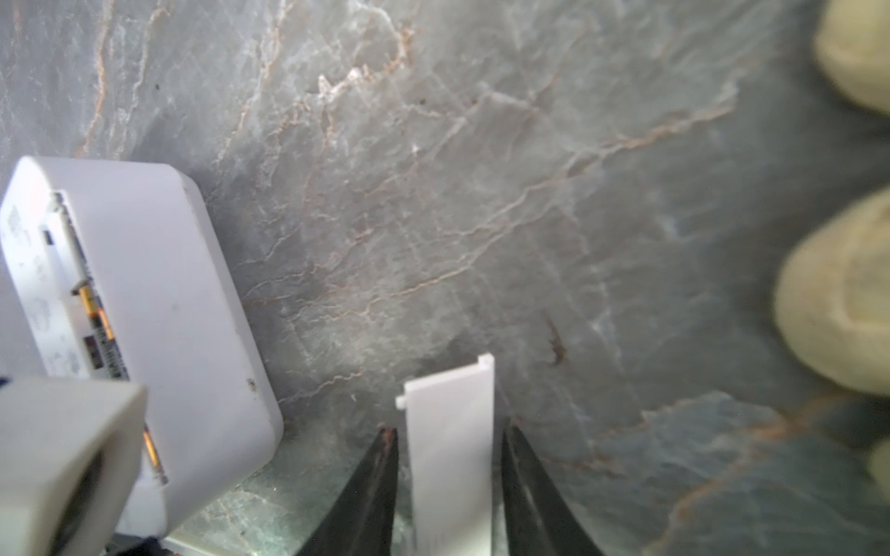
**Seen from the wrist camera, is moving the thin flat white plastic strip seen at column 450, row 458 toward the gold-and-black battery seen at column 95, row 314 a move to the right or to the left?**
Left

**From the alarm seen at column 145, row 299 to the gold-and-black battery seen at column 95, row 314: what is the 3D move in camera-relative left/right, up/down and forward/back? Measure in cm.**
Left by 0.8 centimeters, down by 0.4 centimeters, back by 0.9 centimeters

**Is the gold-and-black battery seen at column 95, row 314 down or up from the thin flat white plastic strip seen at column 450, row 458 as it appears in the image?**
Up

